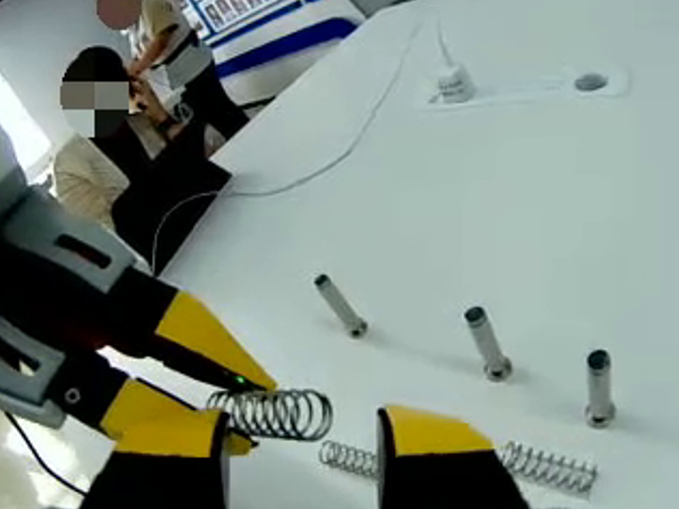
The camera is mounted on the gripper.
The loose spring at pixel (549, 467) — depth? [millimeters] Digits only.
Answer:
195
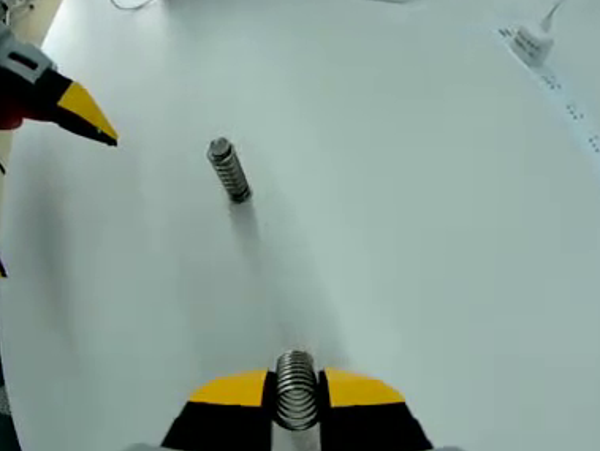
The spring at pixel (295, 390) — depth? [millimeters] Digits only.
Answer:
103
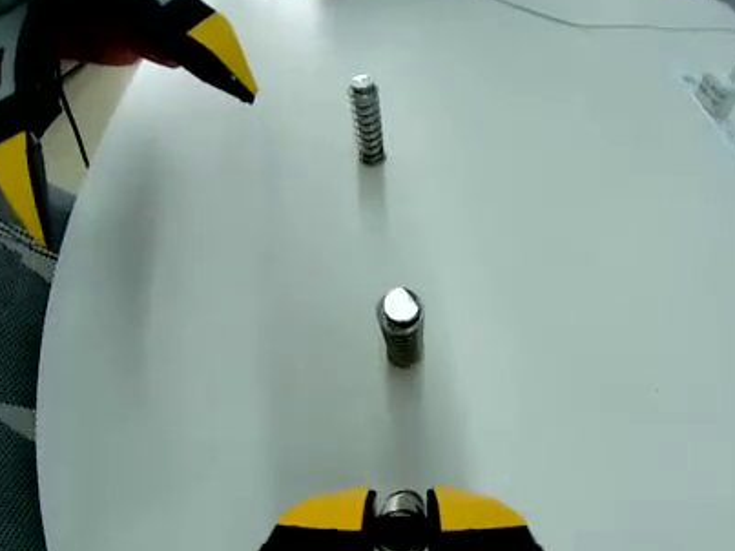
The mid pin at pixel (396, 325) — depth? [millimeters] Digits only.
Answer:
120
